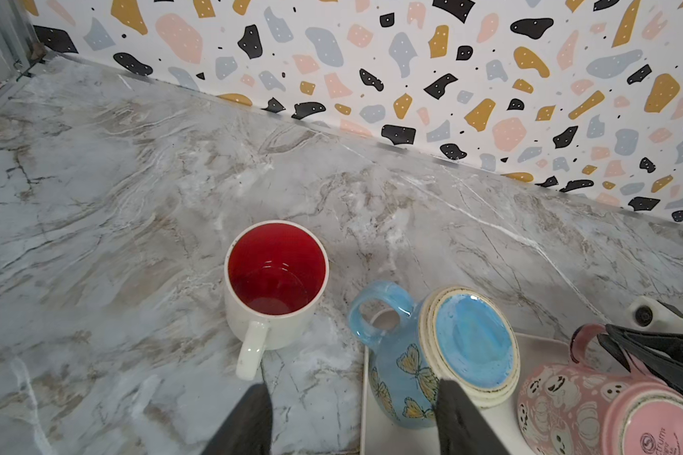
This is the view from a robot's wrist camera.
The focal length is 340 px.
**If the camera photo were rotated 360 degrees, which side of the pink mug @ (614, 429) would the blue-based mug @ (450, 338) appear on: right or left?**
left

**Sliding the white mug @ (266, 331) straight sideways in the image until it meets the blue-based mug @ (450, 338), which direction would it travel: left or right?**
right

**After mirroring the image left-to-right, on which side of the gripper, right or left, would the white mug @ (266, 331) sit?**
right

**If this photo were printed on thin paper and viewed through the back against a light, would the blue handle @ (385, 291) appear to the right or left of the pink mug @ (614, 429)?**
right

